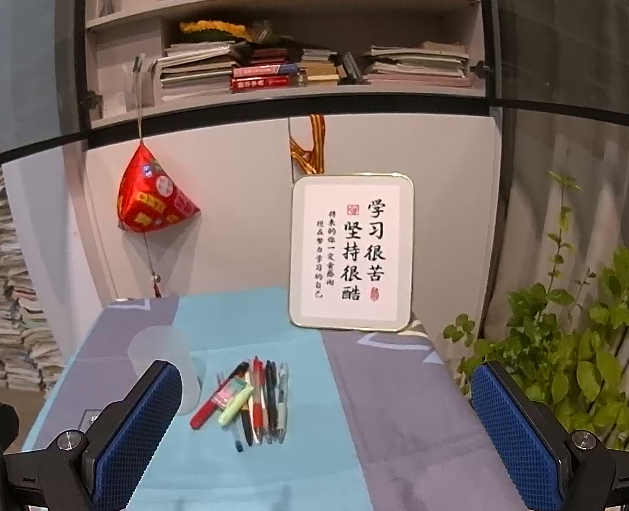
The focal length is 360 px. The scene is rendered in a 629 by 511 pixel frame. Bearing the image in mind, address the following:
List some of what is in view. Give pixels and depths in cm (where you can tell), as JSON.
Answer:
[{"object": "frosted plastic cup", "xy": [161, 352]}, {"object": "framed calligraphy sign", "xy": [352, 252], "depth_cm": 55.9}, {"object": "leafy plant", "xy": [584, 346], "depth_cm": 52.8}]

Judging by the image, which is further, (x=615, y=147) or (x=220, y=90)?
(x=220, y=90)

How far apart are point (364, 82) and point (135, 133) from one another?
592 millimetres

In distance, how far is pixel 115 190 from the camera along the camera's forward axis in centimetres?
79.7

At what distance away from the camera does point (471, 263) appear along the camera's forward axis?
0.969 metres

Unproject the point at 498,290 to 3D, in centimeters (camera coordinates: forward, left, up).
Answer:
(103.9, -58.1, -11.0)

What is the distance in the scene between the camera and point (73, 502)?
4.5 cm

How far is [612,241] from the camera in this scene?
555 mm

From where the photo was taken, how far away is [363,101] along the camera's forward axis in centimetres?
79.2

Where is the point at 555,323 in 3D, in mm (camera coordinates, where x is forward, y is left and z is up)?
(554, -446, -126)

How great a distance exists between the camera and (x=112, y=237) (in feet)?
2.769

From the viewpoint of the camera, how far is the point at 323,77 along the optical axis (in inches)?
32.27

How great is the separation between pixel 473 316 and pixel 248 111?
87.8cm

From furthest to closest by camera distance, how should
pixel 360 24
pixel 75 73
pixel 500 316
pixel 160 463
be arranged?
pixel 500 316 > pixel 360 24 > pixel 75 73 > pixel 160 463

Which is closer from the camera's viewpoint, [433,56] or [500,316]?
[433,56]

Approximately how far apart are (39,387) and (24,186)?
2.775 ft

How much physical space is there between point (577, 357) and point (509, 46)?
73.9cm

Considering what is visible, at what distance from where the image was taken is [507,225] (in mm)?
960
